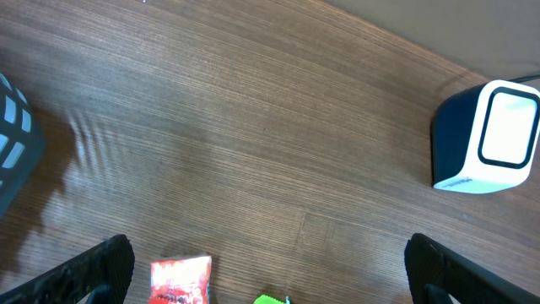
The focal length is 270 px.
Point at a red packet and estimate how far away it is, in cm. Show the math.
Pixel: (180, 275)
Endpoints: (151, 279), (208, 279)
Size in pixels = 208 − 151 = 57 px
True size ≈ 4.8 cm
Distance = focal length × true size ÷ size in pixels = 270 × 4.8 ÷ 57 = 22.7 cm
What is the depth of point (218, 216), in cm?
28.5
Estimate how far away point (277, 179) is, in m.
0.31
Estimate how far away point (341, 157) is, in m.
0.33
